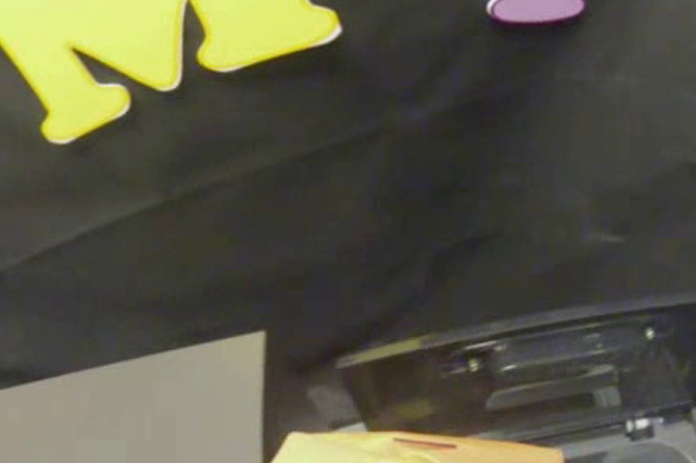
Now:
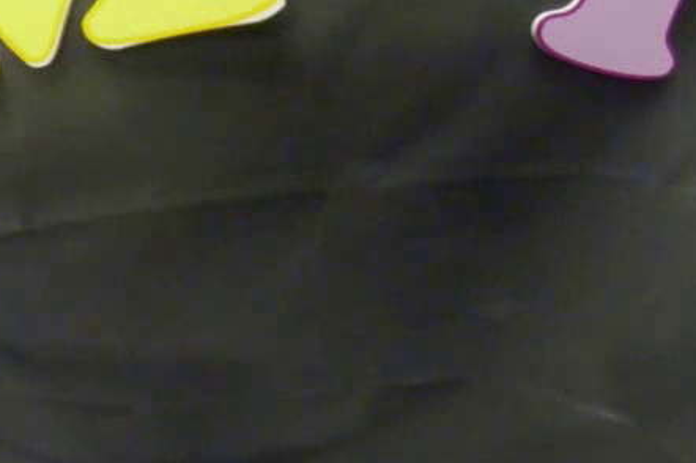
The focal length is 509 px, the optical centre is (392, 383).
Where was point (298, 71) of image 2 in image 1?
[349, 60]
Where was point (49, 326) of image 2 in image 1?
[186, 267]
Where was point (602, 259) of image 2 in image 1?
[568, 133]
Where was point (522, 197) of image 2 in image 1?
[505, 106]
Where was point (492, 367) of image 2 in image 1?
[513, 219]
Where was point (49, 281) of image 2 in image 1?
[184, 233]
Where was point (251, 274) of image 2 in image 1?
[339, 191]
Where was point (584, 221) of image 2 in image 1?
[550, 112]
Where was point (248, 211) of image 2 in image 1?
[332, 151]
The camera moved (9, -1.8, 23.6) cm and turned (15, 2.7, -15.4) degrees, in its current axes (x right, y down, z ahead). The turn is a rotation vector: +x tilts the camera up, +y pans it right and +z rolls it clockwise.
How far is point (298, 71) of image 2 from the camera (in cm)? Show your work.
In image 1: (349, 60)
Lens distortion: too large to triangulate
Estimated depth ≈ 29.3 cm
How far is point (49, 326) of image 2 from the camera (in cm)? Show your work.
In image 1: (186, 267)
Lens distortion: too large to triangulate
Estimated depth ≈ 47.4 cm
